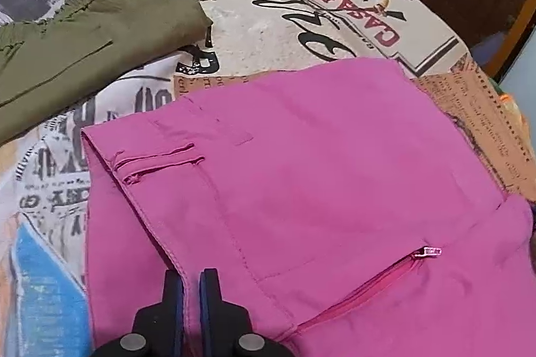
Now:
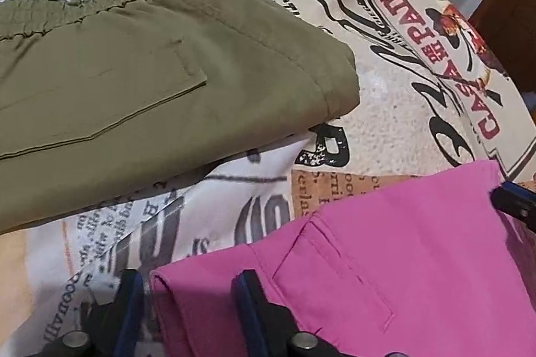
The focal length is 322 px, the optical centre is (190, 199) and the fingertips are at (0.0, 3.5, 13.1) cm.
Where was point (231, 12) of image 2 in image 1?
[129, 3]
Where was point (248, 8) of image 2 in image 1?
out of view
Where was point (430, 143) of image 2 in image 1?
[298, 49]
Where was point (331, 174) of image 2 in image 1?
[204, 78]
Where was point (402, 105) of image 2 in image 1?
[268, 30]
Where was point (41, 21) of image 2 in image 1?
[20, 36]
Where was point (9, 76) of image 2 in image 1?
[3, 69]
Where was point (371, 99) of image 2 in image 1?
[244, 32]
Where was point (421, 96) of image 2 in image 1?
[289, 21]
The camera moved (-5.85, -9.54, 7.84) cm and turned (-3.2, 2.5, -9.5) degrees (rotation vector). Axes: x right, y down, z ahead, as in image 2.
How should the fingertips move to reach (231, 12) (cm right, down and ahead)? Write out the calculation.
In image 1: (129, 3)
Lens distortion: too large to triangulate
Depth ≈ 16.7 cm
Right of the camera ≈ 2.4 cm
Down from the camera ≈ -11.1 cm
Offset = (right, down, depth) − fingertips = (2.4, -11.1, 16.7) − (0.0, 3.5, 13.1) = (2.4, -14.6, 3.6) cm
Would the fingertips close on that exact spot? no
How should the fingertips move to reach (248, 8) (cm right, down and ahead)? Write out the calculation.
In image 1: out of view, so can't triangulate
Depth ≈ 16.5 cm
Right of the camera ≈ 3.5 cm
Down from the camera ≈ -11.4 cm
Offset = (right, down, depth) − fingertips = (3.5, -11.4, 16.5) − (0.0, 3.5, 13.1) = (3.5, -14.9, 3.4) cm
Would the fingertips close on that exact spot? no
